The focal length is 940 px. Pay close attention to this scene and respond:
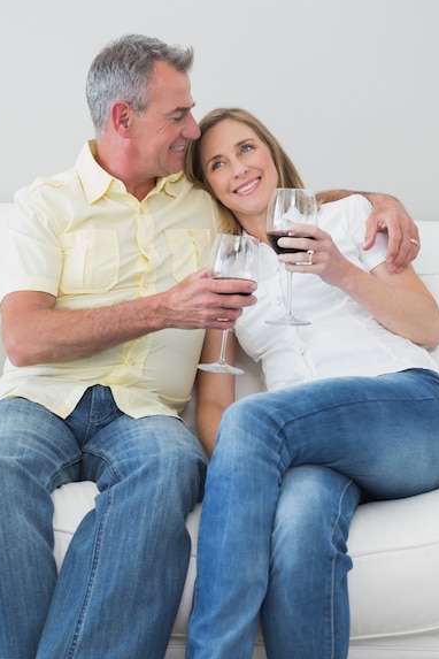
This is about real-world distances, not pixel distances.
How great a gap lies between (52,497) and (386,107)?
1.64 meters

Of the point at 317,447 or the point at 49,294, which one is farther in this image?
the point at 49,294

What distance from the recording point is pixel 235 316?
6.08 ft

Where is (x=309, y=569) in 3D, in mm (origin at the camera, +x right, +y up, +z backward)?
(149, -397, -1549)

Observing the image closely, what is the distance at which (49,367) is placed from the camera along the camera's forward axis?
2100mm

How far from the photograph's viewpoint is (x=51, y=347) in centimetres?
201

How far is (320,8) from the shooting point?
2.77m

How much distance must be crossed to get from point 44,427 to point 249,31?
1436 millimetres

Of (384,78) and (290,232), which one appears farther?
(384,78)

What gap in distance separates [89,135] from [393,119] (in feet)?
3.01

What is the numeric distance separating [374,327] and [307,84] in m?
1.02

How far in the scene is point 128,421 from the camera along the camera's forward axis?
2.01m

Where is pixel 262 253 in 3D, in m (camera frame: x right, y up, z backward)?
(0.10, 0.18, -2.25)

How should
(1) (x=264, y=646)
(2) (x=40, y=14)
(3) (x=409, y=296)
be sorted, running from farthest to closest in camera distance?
(2) (x=40, y=14), (3) (x=409, y=296), (1) (x=264, y=646)

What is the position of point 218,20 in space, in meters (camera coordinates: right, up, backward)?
(0.00, 0.91, -2.77)

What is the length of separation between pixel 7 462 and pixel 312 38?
1665mm

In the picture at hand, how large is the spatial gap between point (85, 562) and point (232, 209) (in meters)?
1.01

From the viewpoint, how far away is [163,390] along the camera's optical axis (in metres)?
2.18

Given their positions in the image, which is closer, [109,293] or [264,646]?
[264,646]

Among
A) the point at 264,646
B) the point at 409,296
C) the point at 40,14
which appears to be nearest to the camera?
the point at 264,646

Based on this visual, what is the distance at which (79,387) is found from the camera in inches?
81.3

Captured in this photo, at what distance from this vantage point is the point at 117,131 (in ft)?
7.42

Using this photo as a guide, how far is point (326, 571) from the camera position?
156cm
